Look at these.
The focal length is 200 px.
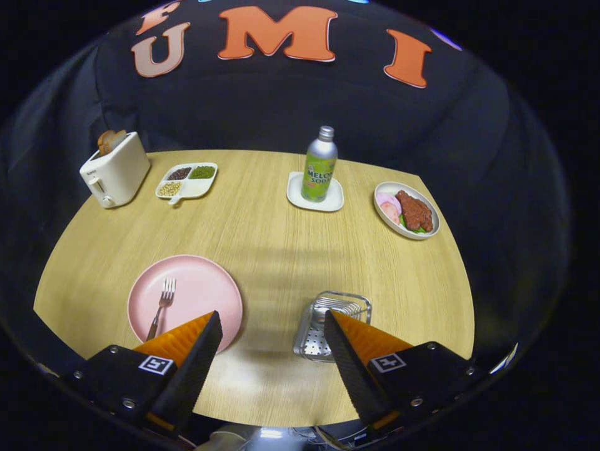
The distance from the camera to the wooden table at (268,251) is 375 millimeters.
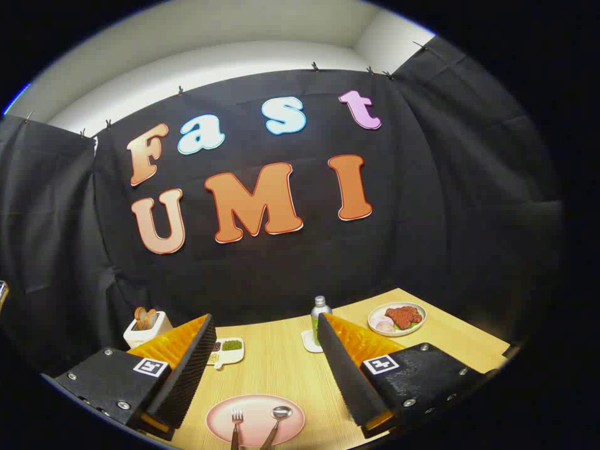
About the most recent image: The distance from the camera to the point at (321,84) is 827 millimeters.
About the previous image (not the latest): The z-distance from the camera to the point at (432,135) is 569 millimeters.
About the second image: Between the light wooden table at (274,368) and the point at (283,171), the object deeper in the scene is the point at (283,171).
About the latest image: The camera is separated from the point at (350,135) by 836 millimeters.
